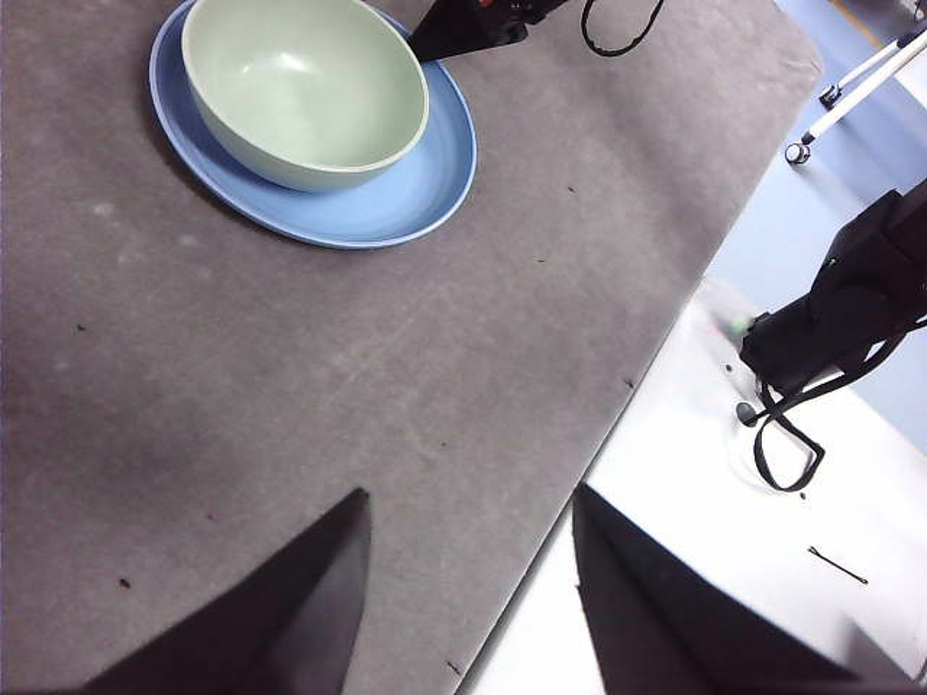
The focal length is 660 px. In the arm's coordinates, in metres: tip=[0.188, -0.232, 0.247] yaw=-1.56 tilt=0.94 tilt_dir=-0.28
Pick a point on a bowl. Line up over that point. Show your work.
Bowl: at (307, 87)
Spot straight below the gripper: (294, 642)
Gap right in the image: about -0.041 m
Gap up in the image: about 0.332 m
Image right, in the arm's axes = (cos(yaw), sin(yaw)) = (cos(-1.56), sin(-1.56)) = (0.011, -1.000)
Image up, in the arm's axes = (-sin(yaw), cos(yaw)) = (1.000, 0.011)
Move = gap right * image right + gap up * image up = -0.041 * (0.011, -1.000) + 0.332 * (1.000, 0.011) = (0.332, 0.045) m
New position = tip + move = (0.188, -0.232) + (0.332, 0.045) = (0.520, -0.187) m
Distance to move = sqrt(0.332^2 + 0.045^2) = 0.335 m
Lined up to begin with (within 0.02 m)? 0.335 >= 0.02, so no
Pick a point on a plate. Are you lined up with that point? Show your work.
Plate: at (400, 206)
Spot straight below the gripper: (294, 642)
Gap right in the image: about 0.029 m
Gap up in the image: about 0.261 m
Image right, in the arm's axes = (cos(yaw), sin(yaw)) = (cos(-1.56), sin(-1.56)) = (0.011, -1.000)
Image up, in the arm's axes = (-sin(yaw), cos(yaw)) = (1.000, 0.011)
Move = gap right * image right + gap up * image up = 0.029 * (0.011, -1.000) + 0.261 * (1.000, 0.011) = (0.261, -0.026) m
New position = tip + move = (0.188, -0.232) + (0.261, -0.026) = (0.449, -0.258) m
Distance to move = sqrt(0.261^2 + (-0.026)^2) = 0.262 m
Lined up (within 0.02 m)? 0.262 >= 0.02, so no
